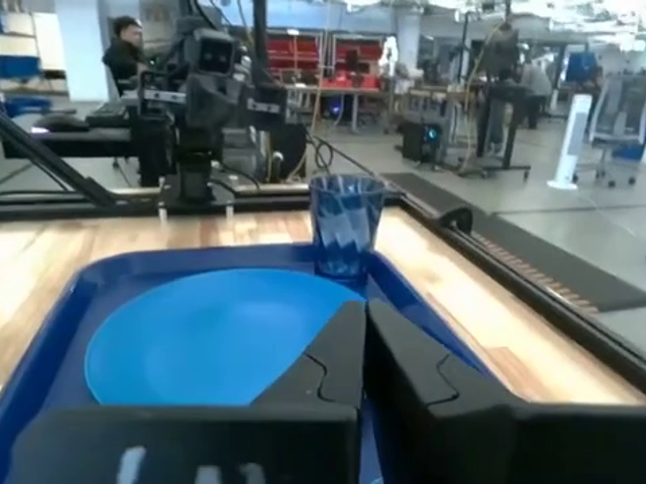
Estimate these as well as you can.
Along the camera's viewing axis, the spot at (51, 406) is 310 millimetres out.
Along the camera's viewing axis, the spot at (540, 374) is 357 millimetres out.
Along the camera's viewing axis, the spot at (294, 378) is 67 millimetres out.
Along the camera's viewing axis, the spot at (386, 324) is 89 millimetres out.
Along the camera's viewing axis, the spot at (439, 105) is 3889 millimetres out.
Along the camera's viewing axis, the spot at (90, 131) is 1028 millimetres out.
